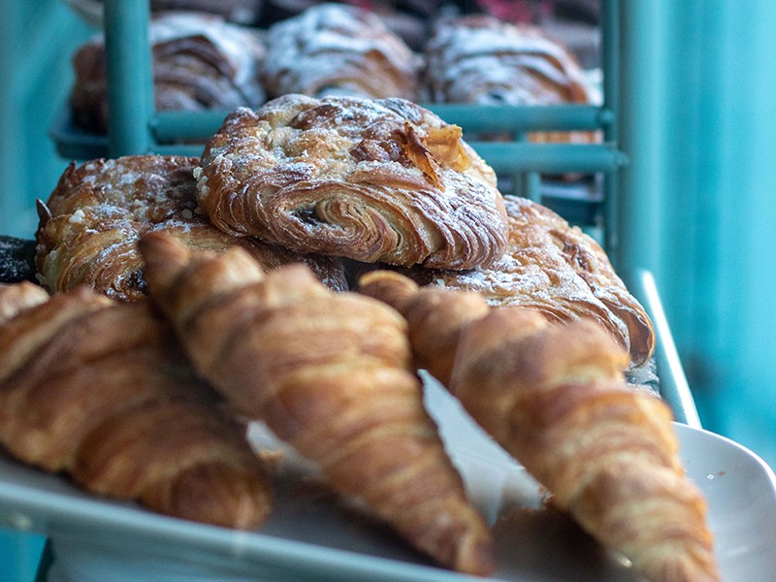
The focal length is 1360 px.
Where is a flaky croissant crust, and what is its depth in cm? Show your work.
Pixel: (354, 182)
Edges: (203, 156), (502, 209)
Apparent size = sqrt((502 - 203)**2 + (209 - 156)**2) = 304 px
Actual size ~ 13.2 cm
Depth = focal length * actual size / apparent size = 1360 * 13.2 / 304 = 59.1 cm
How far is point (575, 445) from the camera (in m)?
0.37
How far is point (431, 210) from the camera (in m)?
0.58
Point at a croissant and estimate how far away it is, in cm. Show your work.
Pixel: (324, 387)
Edges: (152, 233), (490, 550)
Apparent size = sqrt((490 - 152)**2 + (550 - 233)**2) = 463 px
Actual size ~ 12.6 cm
Depth = focal length * actual size / apparent size = 1360 * 12.6 / 463 = 37.0 cm
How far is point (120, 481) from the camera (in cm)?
38.1
